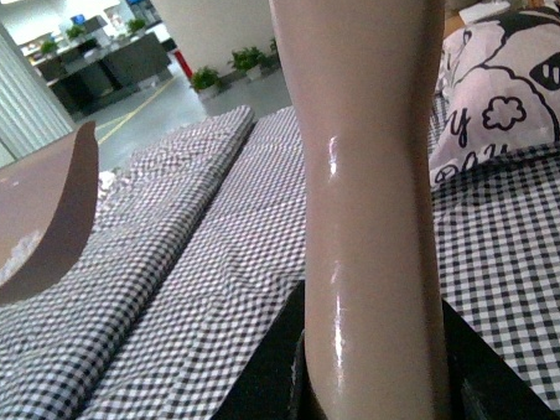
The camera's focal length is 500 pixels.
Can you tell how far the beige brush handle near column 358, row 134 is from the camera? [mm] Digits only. 88
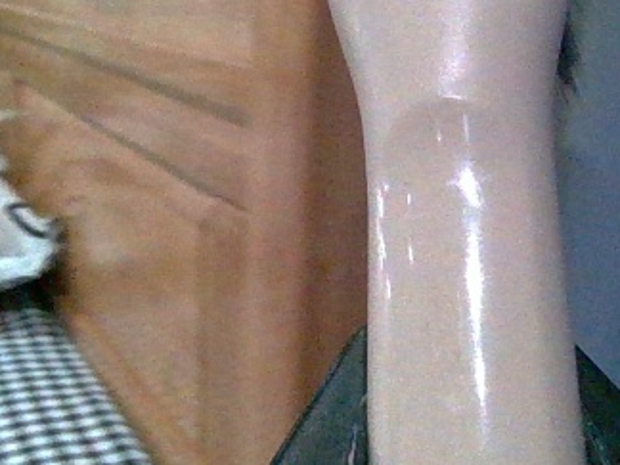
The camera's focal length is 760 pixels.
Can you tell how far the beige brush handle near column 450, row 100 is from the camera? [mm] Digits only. 85
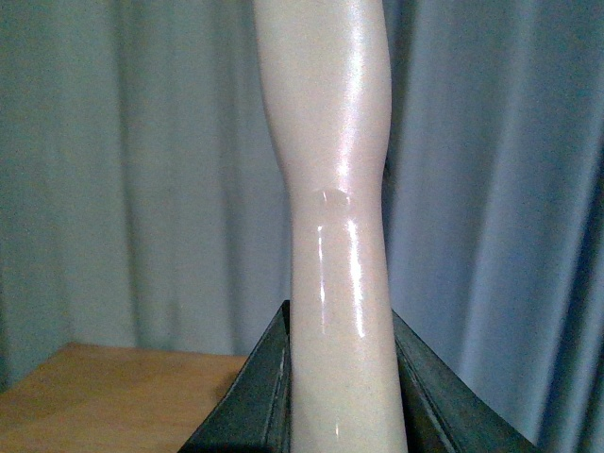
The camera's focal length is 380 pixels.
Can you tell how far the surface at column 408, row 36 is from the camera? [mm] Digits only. 565
